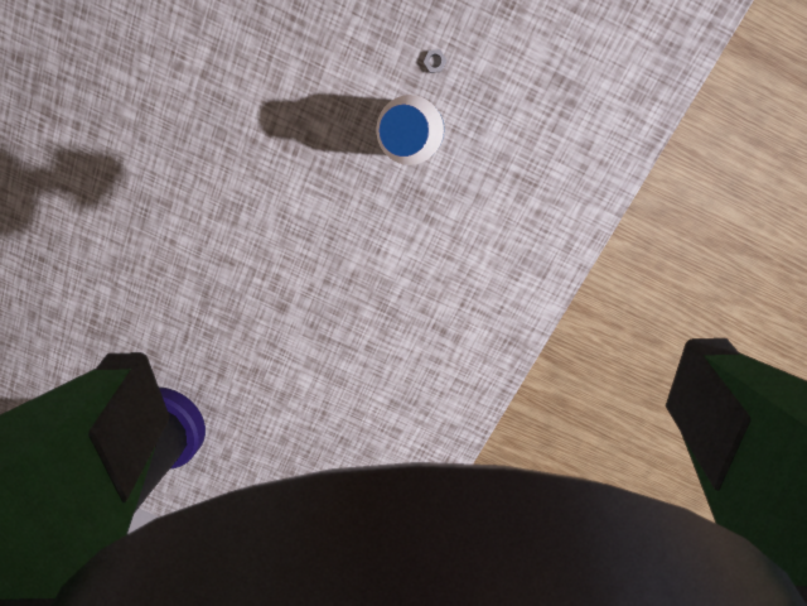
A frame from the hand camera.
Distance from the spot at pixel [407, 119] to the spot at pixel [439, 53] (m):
0.140
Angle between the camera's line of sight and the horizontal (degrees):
71
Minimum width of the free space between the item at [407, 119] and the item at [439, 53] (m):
0.023
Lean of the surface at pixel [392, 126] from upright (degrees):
90
